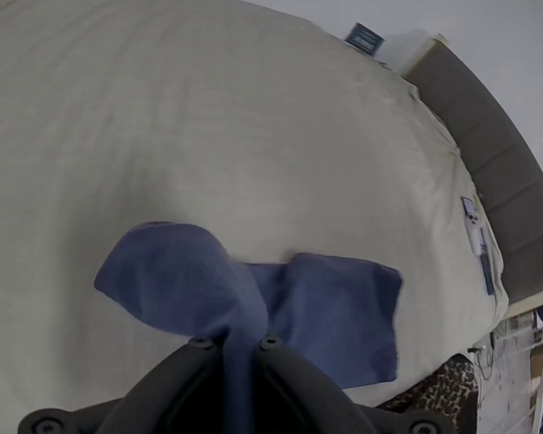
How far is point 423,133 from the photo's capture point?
0.764m

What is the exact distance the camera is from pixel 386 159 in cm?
55.5

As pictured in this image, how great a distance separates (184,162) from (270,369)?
0.920 ft

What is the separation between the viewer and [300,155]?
16.37 inches

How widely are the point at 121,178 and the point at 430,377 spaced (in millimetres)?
591

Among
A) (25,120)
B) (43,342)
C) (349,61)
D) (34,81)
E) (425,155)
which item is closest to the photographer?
(43,342)

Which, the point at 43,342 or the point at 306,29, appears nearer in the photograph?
the point at 43,342

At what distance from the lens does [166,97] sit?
336 mm

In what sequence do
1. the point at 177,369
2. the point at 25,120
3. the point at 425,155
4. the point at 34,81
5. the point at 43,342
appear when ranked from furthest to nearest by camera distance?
the point at 425,155 → the point at 34,81 → the point at 25,120 → the point at 43,342 → the point at 177,369

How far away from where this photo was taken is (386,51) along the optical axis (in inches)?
41.29

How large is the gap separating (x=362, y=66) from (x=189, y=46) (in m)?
0.703

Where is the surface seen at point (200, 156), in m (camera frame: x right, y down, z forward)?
(-0.091, -0.079, 0.320)

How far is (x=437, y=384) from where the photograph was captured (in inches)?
13.85

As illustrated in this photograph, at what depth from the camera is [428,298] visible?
432 mm

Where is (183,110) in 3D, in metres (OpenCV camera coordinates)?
(-0.126, -0.158, 0.341)

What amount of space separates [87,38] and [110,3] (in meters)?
0.230

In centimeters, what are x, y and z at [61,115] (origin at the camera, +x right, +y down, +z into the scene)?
(-27.2, -13.7, 24.4)

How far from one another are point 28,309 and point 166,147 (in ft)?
0.810

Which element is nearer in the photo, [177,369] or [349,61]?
[177,369]

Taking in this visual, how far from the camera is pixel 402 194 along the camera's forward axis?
20.72 inches

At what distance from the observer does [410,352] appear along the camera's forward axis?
35.6cm

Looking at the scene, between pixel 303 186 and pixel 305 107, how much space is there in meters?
0.206
